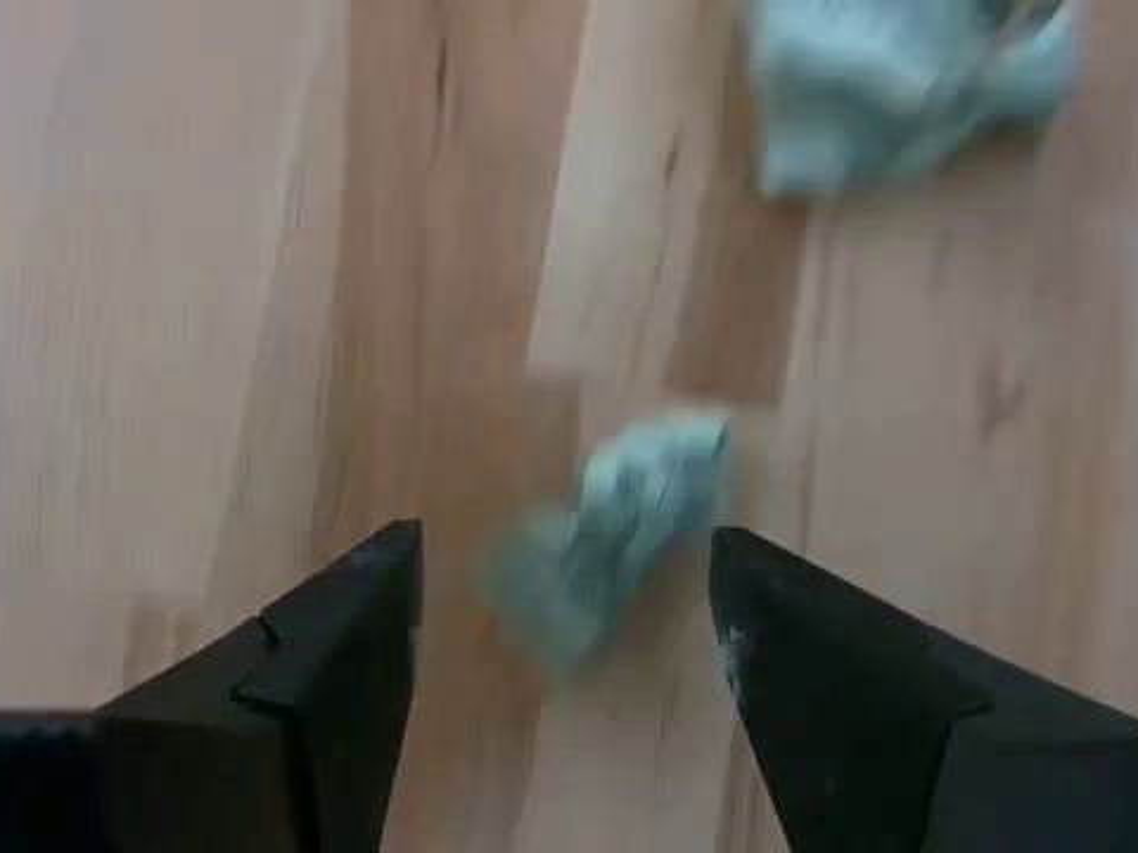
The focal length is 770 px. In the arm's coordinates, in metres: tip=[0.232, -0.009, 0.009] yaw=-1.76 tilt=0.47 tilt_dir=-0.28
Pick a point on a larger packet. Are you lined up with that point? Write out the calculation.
Larger packet: pixel (892, 88)
Going straight down, the gripper lands at: (570, 562)
Gap right in the image ≈ 0.046 m
Gap up in the image ≈ 0.069 m
Image right, in the arm's axes = (cos(yaw), sin(yaw)) = (cos(-1.76), sin(-1.76)) = (-0.188, -0.982)
Image up, in the arm's axes = (-sin(yaw), cos(yaw)) = (0.982, -0.188)
Move = gap right * image right + gap up * image up = 0.046 * (-0.188, -0.982) + 0.069 * (0.982, -0.188) = (0.059, -0.058) m
Target = tip + move = (0.232, -0.009) + (0.059, -0.058) = (0.291, -0.067) m
Distance to move = sqrt(0.059^2 + (-0.058)^2) = 0.083 m
Lined up (within 0.02 m)? 0.083 >= 0.02, so no
